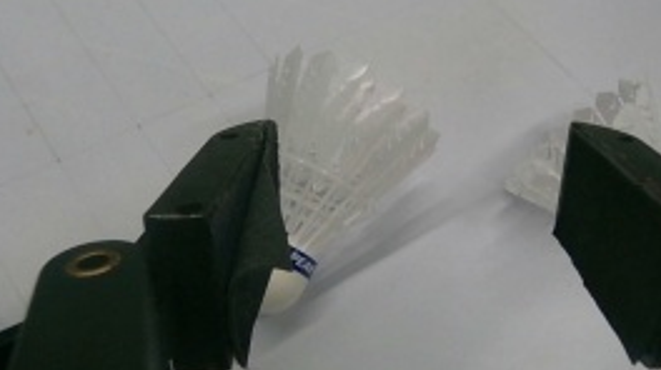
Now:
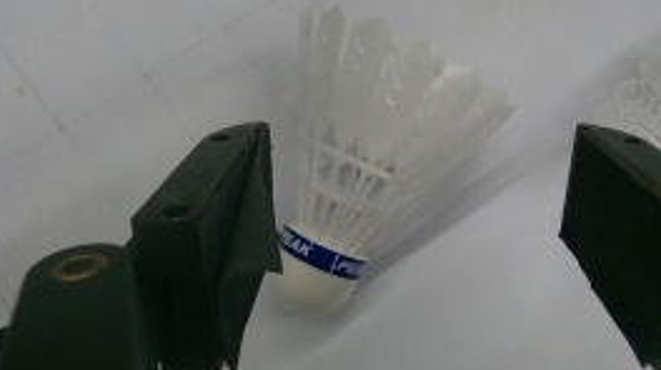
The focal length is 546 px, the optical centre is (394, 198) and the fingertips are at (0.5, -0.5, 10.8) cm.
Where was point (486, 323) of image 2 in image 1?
[427, 337]
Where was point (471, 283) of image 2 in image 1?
[412, 301]
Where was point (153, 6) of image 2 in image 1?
[151, 77]
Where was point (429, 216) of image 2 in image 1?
[373, 243]
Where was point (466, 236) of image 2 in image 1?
[408, 260]
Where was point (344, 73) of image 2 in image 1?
[300, 94]
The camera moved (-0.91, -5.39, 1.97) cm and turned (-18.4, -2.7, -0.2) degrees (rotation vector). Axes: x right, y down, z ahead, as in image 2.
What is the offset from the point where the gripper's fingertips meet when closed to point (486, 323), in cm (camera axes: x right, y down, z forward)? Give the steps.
Same point in image 1: (427, 337)
Lens distortion: small
Corrected for the turn = (427, 337) rotated by (18.4, 2.7, 0.2) degrees = (452, 159)
Parallax in y = 159 − 323 = -164 px
Pixels from centre = 159 − 198 = -39 px
Depth = (focal length × move down − pixels from centre × move ahead) / parallax = (546 × (-5.39) − (-39) × 1.97) / (-164) = (-2942.94 − (-76.83)) / (-164) = -2866.11 / (-164) = 17.5 cm
Right of the camera = (x − centre x) × depth / focal length = (486 − 394) × 17.5 / 546 = 2.9 cm
Down from the camera = (y − centre y) × depth / focal length = (323 − 198) × 17.5 / 546 = 4.0 cm
Offset = (right, down, depth) − fingertips = (2.9, 4.0, 17.5) − (0.5, -0.5, 10.8) = (2.4, 4.5, 6.7) cm
Is that point where the fingertips would close? no
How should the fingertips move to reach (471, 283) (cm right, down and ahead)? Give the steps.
Same point in image 1: (412, 301)
Lens distortion: small
Corrected for the turn = (412, 301) rotated by (18.4, 2.7, 0.2) degrees = (438, 124)
Parallax in y = 124 − 283 = -159 px
Pixels from centre = 124 − 198 = -74 px
Depth = (focal length × move down − pixels from centre × move ahead) / parallax = (546 × (-5.39) − (-74) × 1.97) / (-159) = (-2942.94 − (-145.78)) / (-159) = -2797.16 / (-159) = 17.6 cm
Right of the camera = (x − centre x) × depth / focal length = (471 − 394) × 17.6 / 546 = 2.5 cm
Down from the camera = (y − centre y) × depth / focal length = (283 − 198) × 17.6 / 546 = 2.7 cm
Offset = (right, down, depth) − fingertips = (2.5, 2.7, 17.6) − (0.5, -0.5, 10.8) = (2.0, 3.2, 6.8) cm
Is that point where the fingertips would close? no
